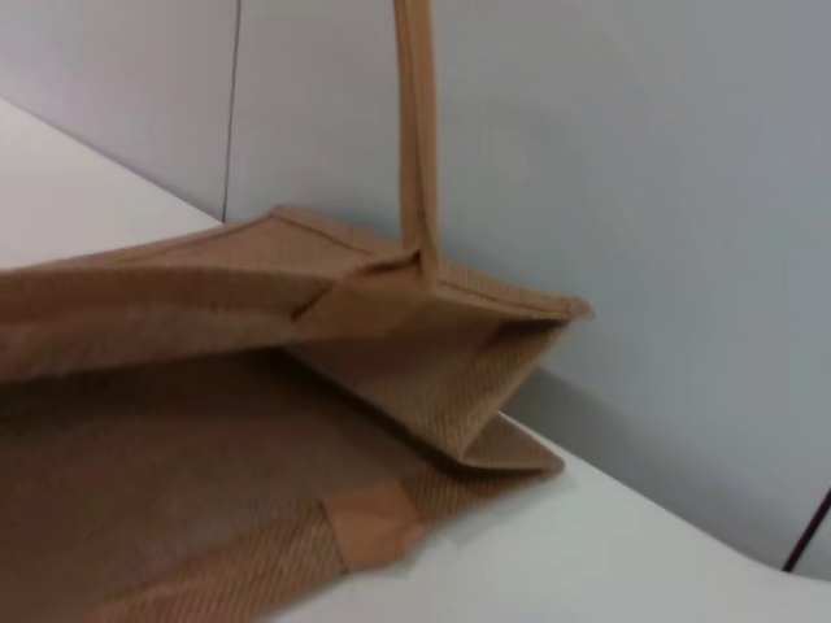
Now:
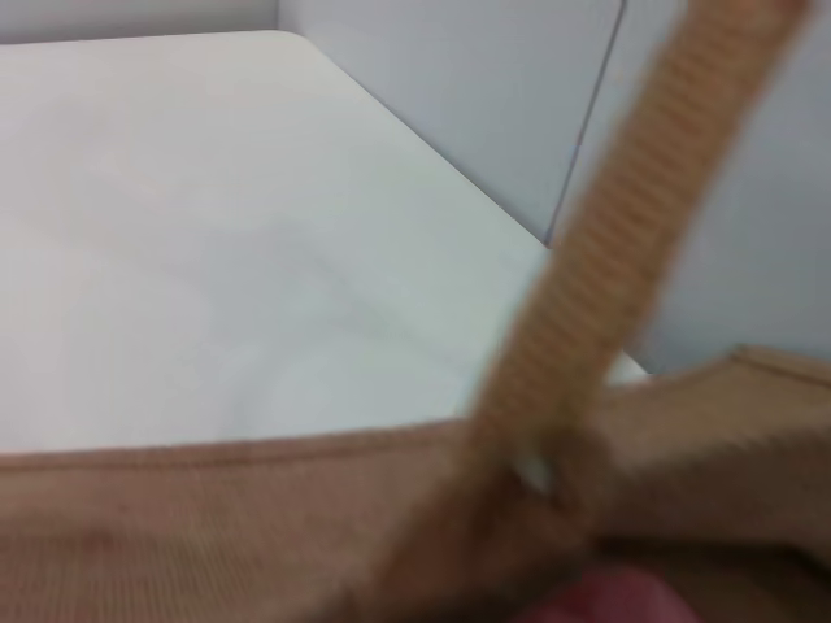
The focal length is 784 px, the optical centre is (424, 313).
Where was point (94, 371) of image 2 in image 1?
out of view
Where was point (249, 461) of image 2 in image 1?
out of view
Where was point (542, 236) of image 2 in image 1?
[220, 225]
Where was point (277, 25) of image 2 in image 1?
out of view
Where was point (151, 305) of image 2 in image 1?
out of view
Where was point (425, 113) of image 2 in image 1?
[92, 130]
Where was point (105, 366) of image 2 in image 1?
out of view
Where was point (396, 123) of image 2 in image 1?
[64, 145]
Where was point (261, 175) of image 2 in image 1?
out of view
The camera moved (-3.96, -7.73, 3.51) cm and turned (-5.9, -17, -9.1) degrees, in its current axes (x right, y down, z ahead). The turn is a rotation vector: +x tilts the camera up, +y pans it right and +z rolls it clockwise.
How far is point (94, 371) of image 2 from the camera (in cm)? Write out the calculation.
Match in image 1: out of view, so can't triangulate
Depth by eye ≈ 35.9 cm
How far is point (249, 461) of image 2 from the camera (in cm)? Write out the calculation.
Match in image 1: out of view, so can't triangulate
Depth by eye ≈ 31.4 cm
